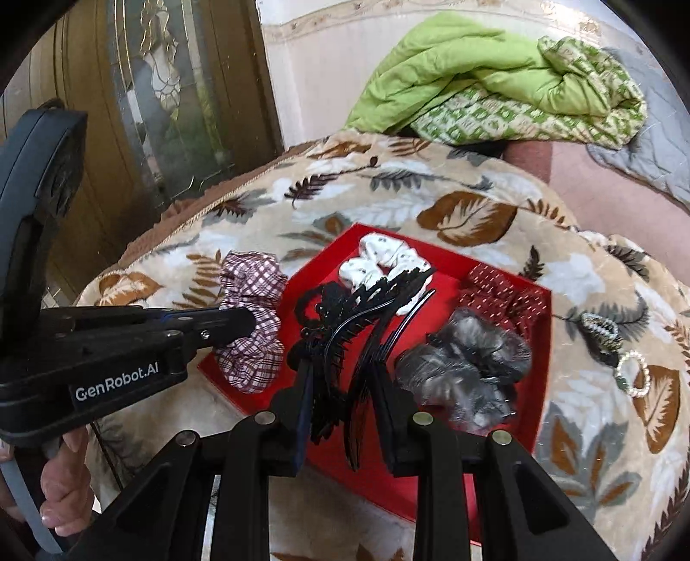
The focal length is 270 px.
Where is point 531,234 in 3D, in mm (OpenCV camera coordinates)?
(267, -90, 291)

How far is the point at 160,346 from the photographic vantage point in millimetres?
73

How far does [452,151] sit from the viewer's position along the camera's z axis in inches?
17.45

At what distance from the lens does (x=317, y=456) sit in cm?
15.7

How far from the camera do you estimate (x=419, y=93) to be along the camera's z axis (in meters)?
0.44

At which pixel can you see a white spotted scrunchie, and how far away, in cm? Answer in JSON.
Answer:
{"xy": [380, 268], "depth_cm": 26.2}

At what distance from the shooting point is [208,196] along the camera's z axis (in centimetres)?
52.0

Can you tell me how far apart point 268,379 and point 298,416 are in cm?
6.1

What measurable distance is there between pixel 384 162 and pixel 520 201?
27.9cm

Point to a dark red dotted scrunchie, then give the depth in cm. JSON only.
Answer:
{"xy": [500, 294], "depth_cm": 21.5}

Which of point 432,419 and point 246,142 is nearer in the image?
point 432,419

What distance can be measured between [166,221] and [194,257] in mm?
213

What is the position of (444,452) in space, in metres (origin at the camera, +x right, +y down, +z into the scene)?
(0.029, 0.043, 0.061)

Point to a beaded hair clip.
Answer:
[601,332]

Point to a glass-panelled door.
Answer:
(164, 99)

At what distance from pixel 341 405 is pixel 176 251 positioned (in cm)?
39.9

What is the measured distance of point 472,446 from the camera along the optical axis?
0.07 meters

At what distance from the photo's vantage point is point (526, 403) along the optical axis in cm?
15.7

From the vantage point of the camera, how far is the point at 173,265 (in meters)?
0.34

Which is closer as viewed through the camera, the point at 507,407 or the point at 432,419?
the point at 432,419

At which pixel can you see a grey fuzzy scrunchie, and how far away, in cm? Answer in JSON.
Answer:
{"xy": [461, 370], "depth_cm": 13.8}

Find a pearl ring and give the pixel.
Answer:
[634, 380]

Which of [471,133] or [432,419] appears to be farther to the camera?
[471,133]
